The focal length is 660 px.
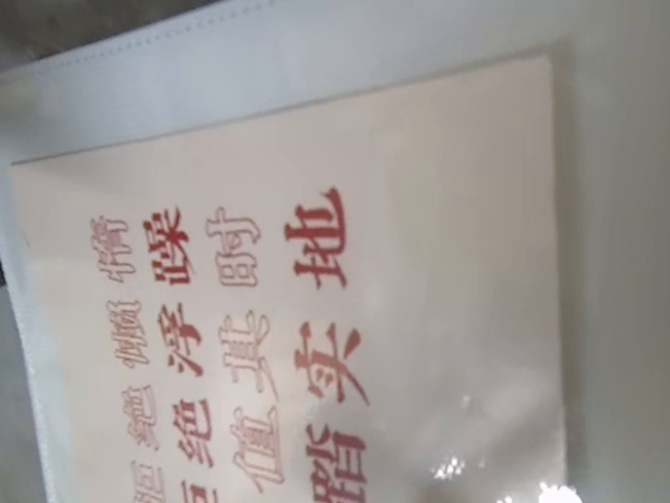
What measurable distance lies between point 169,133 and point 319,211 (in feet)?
0.13

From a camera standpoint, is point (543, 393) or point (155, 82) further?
point (155, 82)

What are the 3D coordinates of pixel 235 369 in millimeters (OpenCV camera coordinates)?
(-19, 22, 130)

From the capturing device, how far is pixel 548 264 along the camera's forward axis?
86 millimetres

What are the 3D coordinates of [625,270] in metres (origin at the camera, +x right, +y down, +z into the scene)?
(0.037, 0.002, 0.080)

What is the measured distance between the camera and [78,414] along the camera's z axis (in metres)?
0.18

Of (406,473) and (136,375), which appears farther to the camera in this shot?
(136,375)

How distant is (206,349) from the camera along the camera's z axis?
0.14 m

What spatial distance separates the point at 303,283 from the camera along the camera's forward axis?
4.50 inches

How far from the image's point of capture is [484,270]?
9.2 cm

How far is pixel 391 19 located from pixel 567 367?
5.1 cm

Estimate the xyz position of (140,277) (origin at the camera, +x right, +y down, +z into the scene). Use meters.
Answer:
(-0.041, 0.006, 0.147)

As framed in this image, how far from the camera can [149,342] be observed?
15.0 centimetres

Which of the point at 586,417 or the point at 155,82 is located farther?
the point at 155,82

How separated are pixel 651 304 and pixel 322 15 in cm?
6.2

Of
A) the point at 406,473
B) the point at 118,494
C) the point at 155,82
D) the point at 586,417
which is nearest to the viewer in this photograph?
the point at 586,417

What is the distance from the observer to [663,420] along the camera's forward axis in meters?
0.08

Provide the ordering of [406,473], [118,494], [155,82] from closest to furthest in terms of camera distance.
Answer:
[406,473] → [155,82] → [118,494]

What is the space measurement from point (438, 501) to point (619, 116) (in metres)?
0.06

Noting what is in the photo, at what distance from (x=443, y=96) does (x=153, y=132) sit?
0.222 feet

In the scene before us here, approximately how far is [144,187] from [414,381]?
0.235 ft

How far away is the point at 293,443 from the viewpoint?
0.12 meters

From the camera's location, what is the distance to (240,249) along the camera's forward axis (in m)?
0.12
